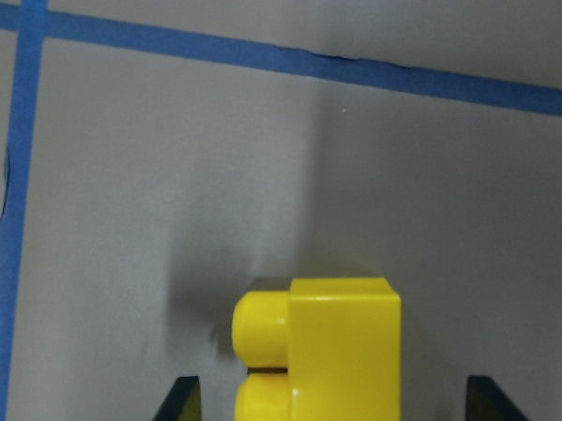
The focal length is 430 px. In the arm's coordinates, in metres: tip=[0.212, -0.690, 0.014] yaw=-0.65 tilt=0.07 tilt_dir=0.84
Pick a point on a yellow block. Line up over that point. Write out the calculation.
Yellow block: pixel (330, 330)
Going straight down, the gripper lands at: (336, 382)
Error right in the image ≈ -0.003 m
Error up in the image ≈ 0.023 m
Image right, in the arm's axes = (cos(yaw), sin(yaw)) = (cos(-0.65), sin(-0.65)) = (0.796, -0.605)
Image up, in the arm's axes = (-sin(yaw), cos(yaw)) = (0.605, 0.796)
Move = error right × image right + error up × image up = -0.003 × (0.796, -0.605) + 0.023 × (0.605, 0.796) = (0.012, 0.020) m
Goal = tip + move = (0.212, -0.690) + (0.012, 0.020) = (0.224, -0.670) m
Length of the move = √(0.012² + 0.020²) = 0.023 m
Already lined up (within 0.02 m)? 0.023 ≥ 0.02, so no
